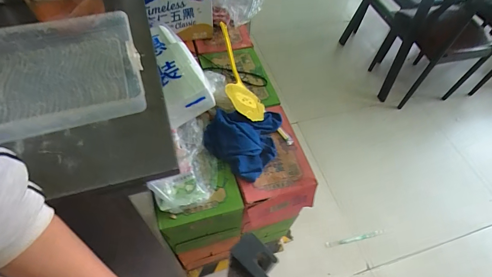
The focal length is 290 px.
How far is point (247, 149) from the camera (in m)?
0.763
